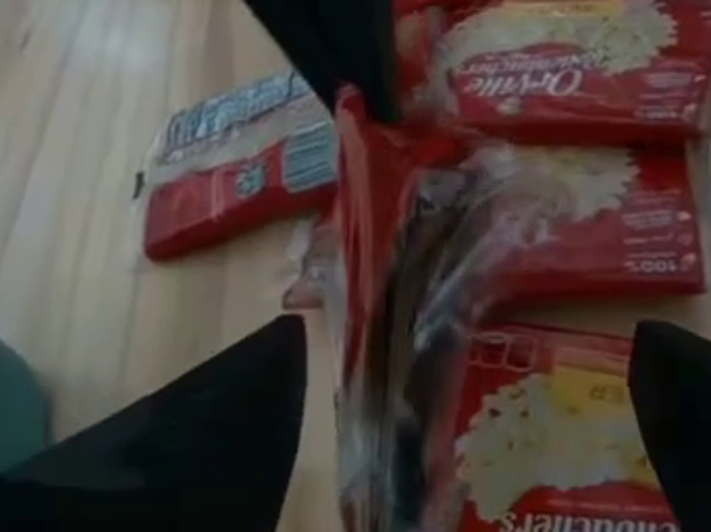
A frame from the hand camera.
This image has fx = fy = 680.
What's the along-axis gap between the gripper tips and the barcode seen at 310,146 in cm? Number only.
22.7
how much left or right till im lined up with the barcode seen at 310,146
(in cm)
6.3 to the left
